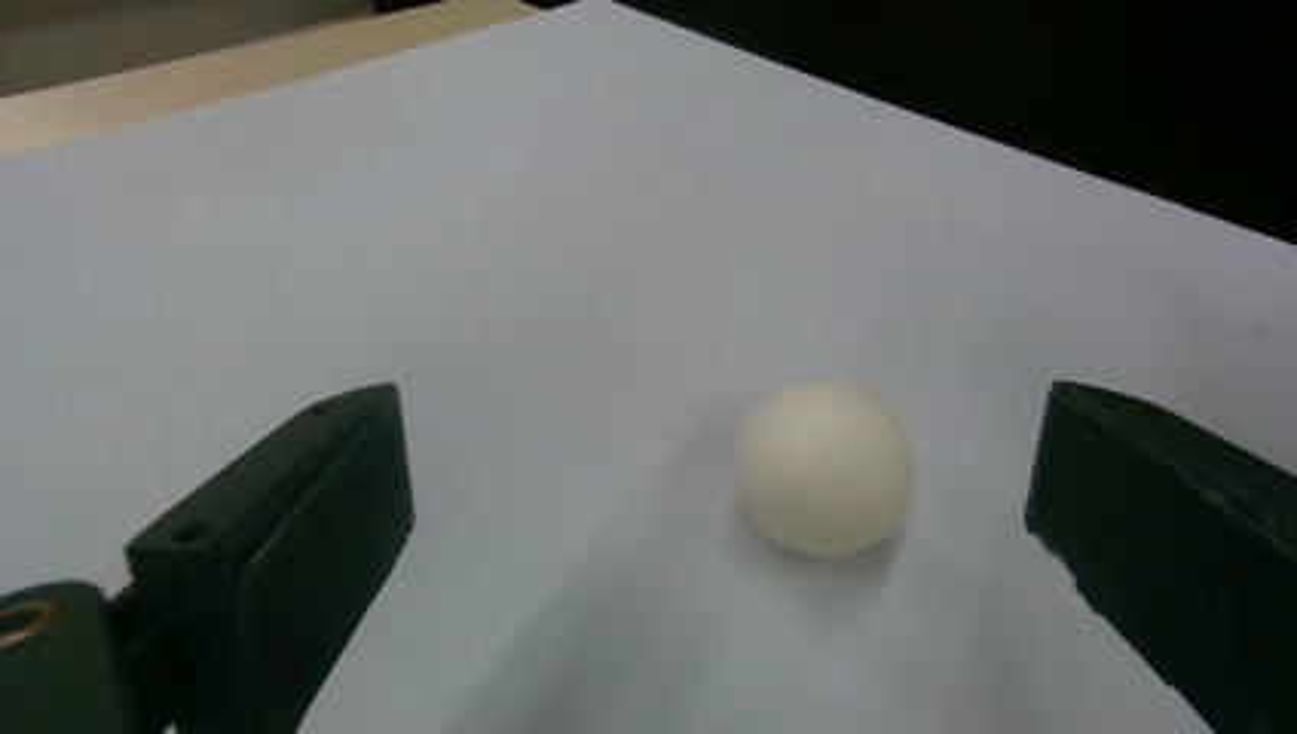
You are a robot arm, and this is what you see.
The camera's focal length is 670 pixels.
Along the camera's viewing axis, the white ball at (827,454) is 13.7 centimetres out.
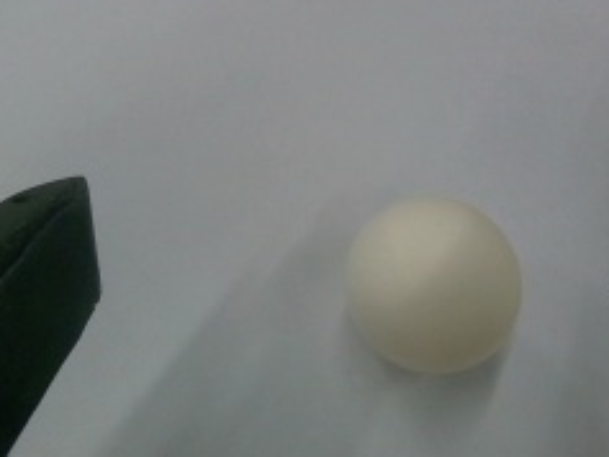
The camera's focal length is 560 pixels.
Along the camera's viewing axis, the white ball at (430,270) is 11.5 centimetres out.
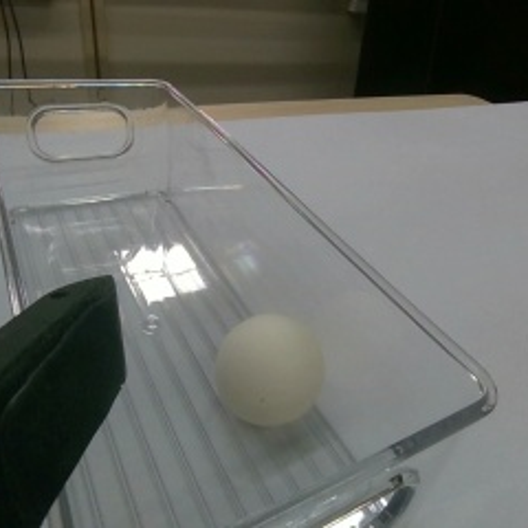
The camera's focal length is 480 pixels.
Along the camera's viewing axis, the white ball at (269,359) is 16.9 centimetres out.
